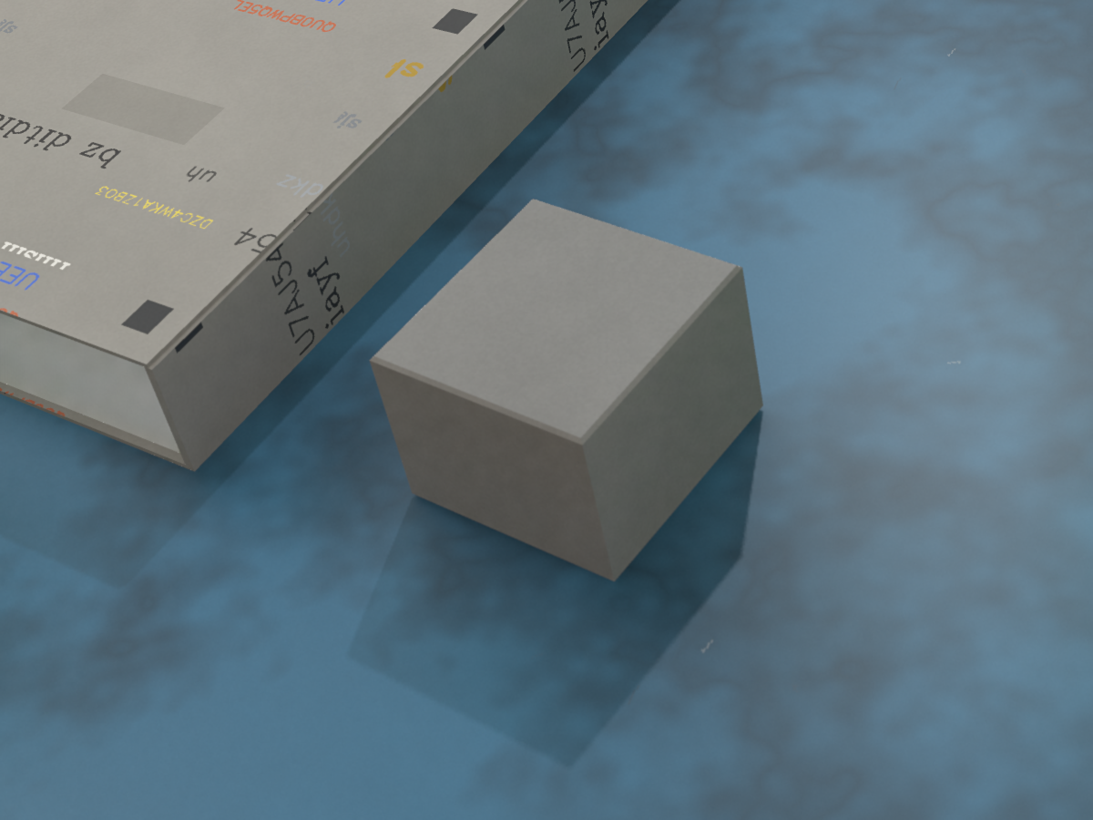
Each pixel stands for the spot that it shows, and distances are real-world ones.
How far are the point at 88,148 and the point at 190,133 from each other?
0.022 meters

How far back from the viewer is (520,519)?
0.367m

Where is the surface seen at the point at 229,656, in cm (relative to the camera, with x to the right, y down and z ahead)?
(-5.5, 4.2, 36.6)

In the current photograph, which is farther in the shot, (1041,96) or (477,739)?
(1041,96)

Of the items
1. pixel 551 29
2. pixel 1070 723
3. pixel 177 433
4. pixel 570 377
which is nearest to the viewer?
pixel 1070 723

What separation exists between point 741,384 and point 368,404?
0.075 m

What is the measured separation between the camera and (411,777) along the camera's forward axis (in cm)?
34.0

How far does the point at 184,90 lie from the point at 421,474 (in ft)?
0.380

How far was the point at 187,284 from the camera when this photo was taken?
1.304 ft

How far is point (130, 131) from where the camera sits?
43.8cm

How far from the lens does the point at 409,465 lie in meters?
0.379

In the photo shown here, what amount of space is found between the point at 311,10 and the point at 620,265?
126 mm

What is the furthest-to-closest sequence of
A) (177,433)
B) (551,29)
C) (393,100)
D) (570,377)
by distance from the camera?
(551,29)
(393,100)
(177,433)
(570,377)

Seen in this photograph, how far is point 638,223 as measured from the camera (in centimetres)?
43.1

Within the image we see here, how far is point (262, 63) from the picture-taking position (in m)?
0.447

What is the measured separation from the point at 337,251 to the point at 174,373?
0.047 metres

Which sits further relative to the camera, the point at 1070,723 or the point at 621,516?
the point at 621,516

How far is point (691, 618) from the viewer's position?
1.161 feet

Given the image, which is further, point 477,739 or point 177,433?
point 177,433

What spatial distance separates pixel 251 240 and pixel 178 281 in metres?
0.016

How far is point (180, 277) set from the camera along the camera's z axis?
15.73 inches

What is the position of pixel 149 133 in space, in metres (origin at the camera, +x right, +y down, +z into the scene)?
(-0.081, -0.057, 0.436)

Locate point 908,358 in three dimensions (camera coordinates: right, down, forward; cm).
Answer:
(6.6, -0.9, 38.9)
